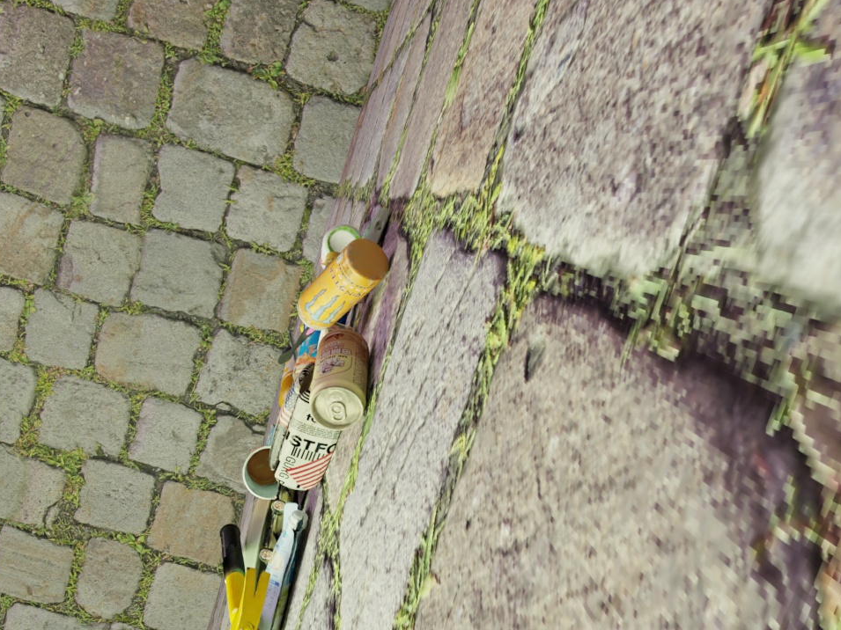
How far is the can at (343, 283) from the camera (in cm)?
99.9
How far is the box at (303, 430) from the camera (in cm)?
100.1
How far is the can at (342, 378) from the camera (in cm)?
86.1
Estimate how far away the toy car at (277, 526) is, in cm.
114.9
